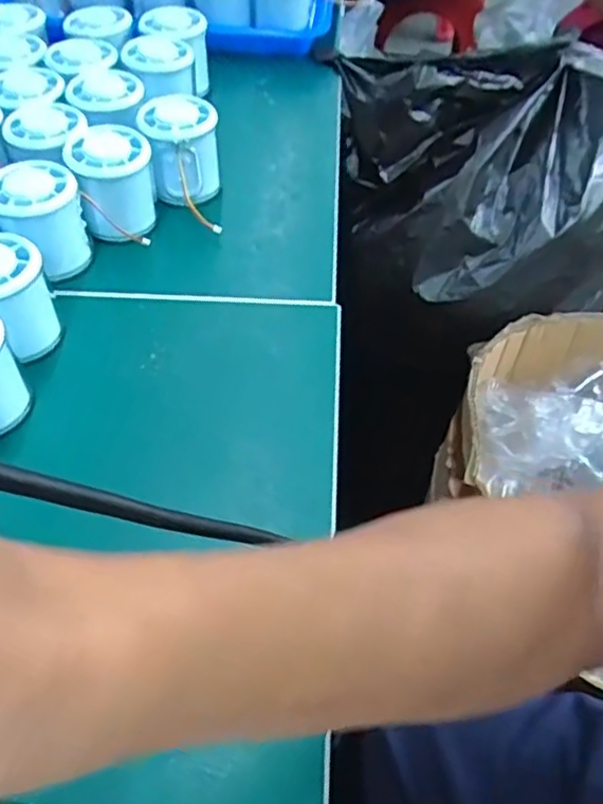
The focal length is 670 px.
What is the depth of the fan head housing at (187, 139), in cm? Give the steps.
Edge pixels: (179, 93), (179, 207)
Real size ≈ 8.3 cm
Size in the image = 207 - 93 = 114 px
Distance from the camera = focal length * real size / size in the image = 670 * 8.3 / 114 = 48.8 cm
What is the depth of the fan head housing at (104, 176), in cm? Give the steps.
Edge pixels: (110, 124), (111, 243)
Real size ≈ 8.3 cm
Size in the image = sqrt((111 - 110)^2 + (243 - 124)^2) = 119 px
Distance from the camera = focal length * real size / size in the image = 670 * 8.3 / 119 = 46.7 cm
